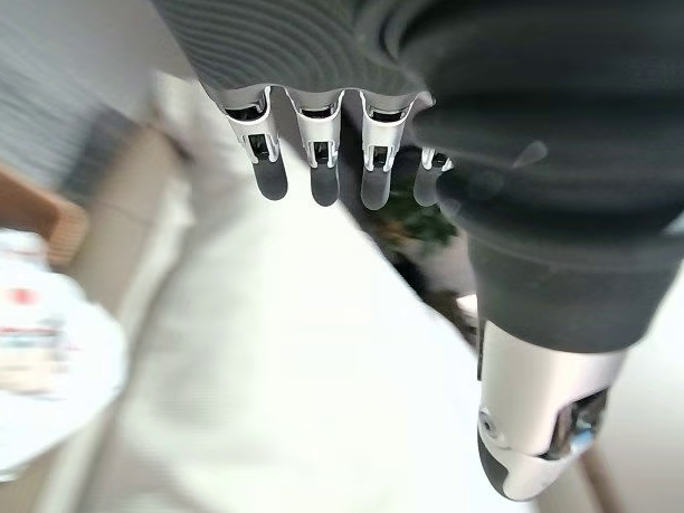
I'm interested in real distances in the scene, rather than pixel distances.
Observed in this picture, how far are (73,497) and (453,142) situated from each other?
0.499m

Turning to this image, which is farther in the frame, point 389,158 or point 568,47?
point 389,158

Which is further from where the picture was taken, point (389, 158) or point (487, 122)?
point (389, 158)

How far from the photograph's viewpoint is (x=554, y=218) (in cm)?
5.8

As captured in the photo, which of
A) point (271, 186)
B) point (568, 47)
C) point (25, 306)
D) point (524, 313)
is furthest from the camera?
point (25, 306)

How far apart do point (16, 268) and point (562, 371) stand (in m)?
0.443

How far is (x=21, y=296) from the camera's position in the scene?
0.327 m

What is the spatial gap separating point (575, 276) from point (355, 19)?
0.194 feet

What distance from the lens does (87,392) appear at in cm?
37.3

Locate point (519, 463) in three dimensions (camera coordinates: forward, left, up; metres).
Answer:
(0.080, -0.042, -0.049)

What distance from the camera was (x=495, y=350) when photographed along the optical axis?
7.7cm

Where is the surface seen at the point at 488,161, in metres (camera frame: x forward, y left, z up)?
(0.061, -0.025, 0.016)

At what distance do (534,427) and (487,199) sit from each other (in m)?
0.052

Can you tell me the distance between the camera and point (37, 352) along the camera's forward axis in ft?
1.090

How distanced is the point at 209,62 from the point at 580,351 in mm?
101

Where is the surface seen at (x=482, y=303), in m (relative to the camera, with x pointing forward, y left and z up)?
(0.077, -0.031, -0.011)

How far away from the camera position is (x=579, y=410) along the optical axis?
7.1 centimetres

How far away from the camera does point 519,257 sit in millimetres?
64

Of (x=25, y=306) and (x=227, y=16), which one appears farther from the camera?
(x=25, y=306)

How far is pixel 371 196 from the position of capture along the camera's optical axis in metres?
0.197

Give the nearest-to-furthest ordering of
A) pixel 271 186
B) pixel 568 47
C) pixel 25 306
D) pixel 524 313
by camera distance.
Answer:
1. pixel 568 47
2. pixel 524 313
3. pixel 271 186
4. pixel 25 306

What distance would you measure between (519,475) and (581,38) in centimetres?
9.0

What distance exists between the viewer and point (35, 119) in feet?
2.436
